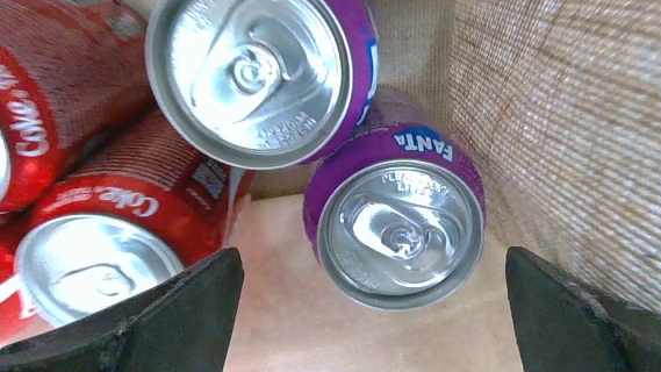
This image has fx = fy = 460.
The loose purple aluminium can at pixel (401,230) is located 1.8 cm from the end effector's fingertips.
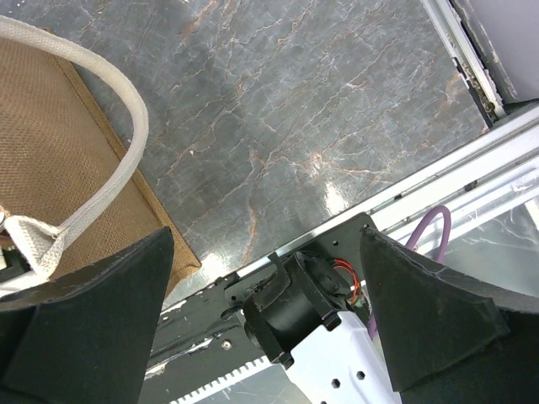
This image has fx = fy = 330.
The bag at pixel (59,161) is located 19.1 cm from the end effector's fingertips.
